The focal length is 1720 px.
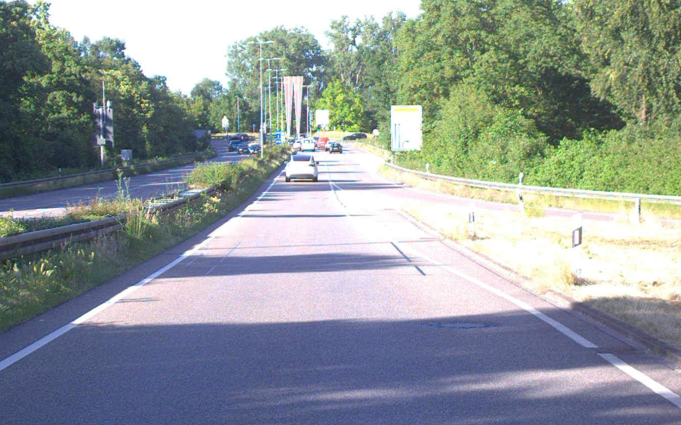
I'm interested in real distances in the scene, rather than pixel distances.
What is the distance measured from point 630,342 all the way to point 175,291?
8478mm

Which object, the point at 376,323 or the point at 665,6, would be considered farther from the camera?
the point at 665,6

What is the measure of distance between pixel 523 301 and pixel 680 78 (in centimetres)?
5470

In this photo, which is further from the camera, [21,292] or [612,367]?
[21,292]

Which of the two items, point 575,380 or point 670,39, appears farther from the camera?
point 670,39

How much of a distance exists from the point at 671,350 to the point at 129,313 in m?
6.73

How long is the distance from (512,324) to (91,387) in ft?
22.0

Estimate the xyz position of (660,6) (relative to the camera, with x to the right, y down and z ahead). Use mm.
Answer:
(13697, -8775, 73664)

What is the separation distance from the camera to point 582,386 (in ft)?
42.3

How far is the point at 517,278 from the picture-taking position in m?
26.0

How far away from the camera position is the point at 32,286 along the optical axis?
20.2 metres

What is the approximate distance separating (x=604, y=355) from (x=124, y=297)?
843cm

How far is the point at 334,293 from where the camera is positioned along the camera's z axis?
22965 mm

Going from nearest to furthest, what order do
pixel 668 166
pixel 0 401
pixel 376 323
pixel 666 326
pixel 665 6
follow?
1. pixel 0 401
2. pixel 666 326
3. pixel 376 323
4. pixel 668 166
5. pixel 665 6

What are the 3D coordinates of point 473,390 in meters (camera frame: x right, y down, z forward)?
(0.97, 1.29, 12.63)

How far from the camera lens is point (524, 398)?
12179 millimetres

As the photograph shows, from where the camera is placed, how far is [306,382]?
1303 centimetres

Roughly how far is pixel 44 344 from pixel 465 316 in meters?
5.31

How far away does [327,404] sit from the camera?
1172 centimetres

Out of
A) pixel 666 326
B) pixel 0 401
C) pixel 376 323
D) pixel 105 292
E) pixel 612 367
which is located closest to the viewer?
pixel 0 401

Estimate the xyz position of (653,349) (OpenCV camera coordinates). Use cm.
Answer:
(283, 124, 1562)

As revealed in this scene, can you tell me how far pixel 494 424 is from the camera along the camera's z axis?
10.9m

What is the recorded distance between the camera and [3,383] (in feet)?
41.9
